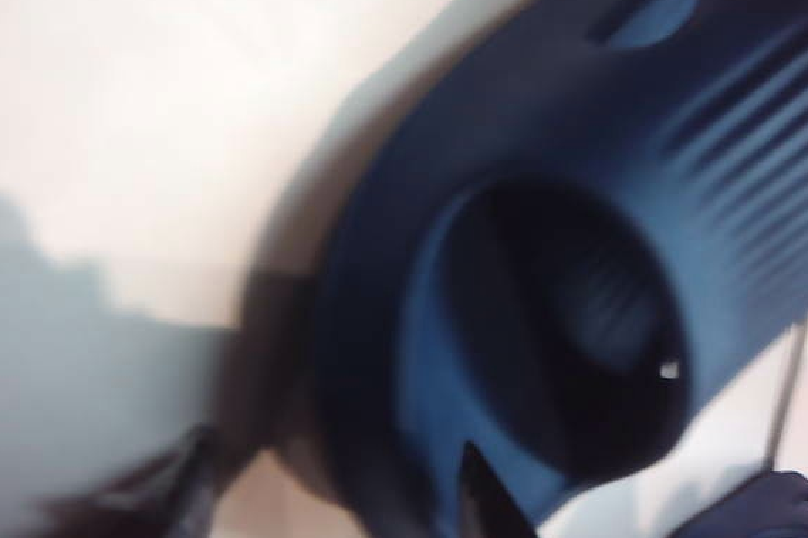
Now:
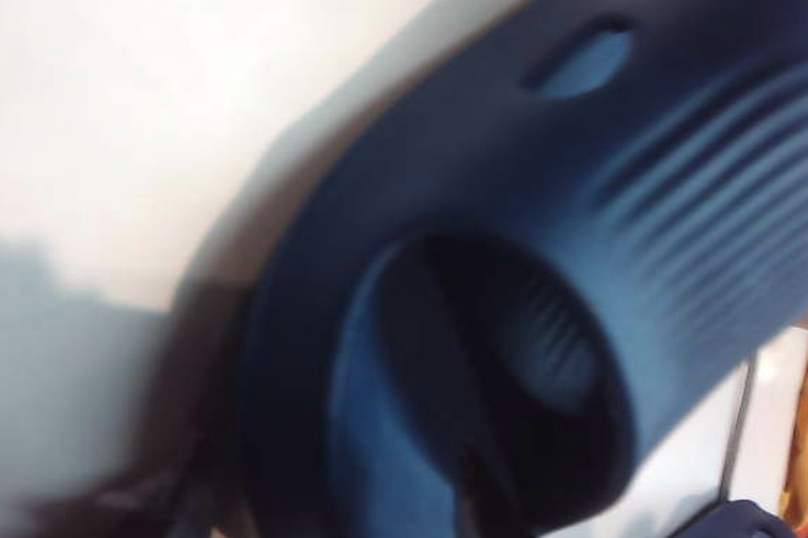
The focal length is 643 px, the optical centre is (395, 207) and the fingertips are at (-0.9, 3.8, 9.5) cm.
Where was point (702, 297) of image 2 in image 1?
[766, 247]
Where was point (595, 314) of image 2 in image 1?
[662, 259]
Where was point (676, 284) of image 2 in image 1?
[743, 232]
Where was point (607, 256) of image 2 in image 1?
[675, 201]
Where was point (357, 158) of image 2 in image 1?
[423, 115]
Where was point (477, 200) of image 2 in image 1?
[545, 146]
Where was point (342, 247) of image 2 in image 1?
[412, 201]
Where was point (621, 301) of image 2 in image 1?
[687, 247]
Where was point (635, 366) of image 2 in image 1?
[698, 314]
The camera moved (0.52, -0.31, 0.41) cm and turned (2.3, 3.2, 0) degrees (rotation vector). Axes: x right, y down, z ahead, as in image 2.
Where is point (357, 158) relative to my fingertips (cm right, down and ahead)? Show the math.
Same point in image 1: (423, 115)
Lens distortion: small
Corrected for the turn = (423, 115) rotated by (-2.3, -3.2, 0) degrees = (387, 141)
Disparity in x = 387 − 357 = 30 px
Pixels from centre = 387 − 395 = -8 px
Depth = (focal length × move right − pixels from centre × move ahead) ÷ disparity = (643 × 0.52 − (-8) × 0.41) ÷ 30 = (334.36 − (-3.28)) ÷ 30 = 337.64 ÷ 30 = 11.3 cm
Right of the camera = (x − centre x) × depth ÷ focal length = (357 − 395) × 11.3 ÷ 643 = -0.7 cm
Down from the camera = (y − centre y) × depth ÷ focal length = (158 − 207) × 11.3 ÷ 643 = -0.9 cm
From the fingertips = (right, down, depth) − fingertips = (-0.7, -0.9, 11.3) − (-0.9, 3.8, 9.5) = (0.2, -4.7, 1.8) cm
Between the fingers? no
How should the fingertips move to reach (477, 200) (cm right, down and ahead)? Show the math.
Same point in image 1: (545, 146)
Lens distortion: small
Corrected for the turn = (545, 146) rotated by (-2.3, -3.2, 0) degrees = (507, 173)
Disparity in x = 507 − 477 = 30 px
Pixels from centre = 507 − 395 = 112 px
Depth = (focal length × move right − pixels from centre × move ahead) ÷ disparity = (643 × 0.52 − 112 × 0.41) ÷ 30 = (334.36 − 45.92) ÷ 30 = 288.44 ÷ 30 = 9.6 cm
Right of the camera = (x − centre x) × depth ÷ focal length = (477 − 395) × 9.6 ÷ 643 = 1.2 cm
Down from the camera = (y − centre y) × depth ÷ focal length = (200 − 207) × 9.6 ÷ 643 = -0.1 cm
From the fingertips = (right, down, depth) − fingertips = (1.2, -0.1, 9.6) − (-0.9, 3.8, 9.5) = (2.1, -3.9, 0.1) cm
Between the fingers? no
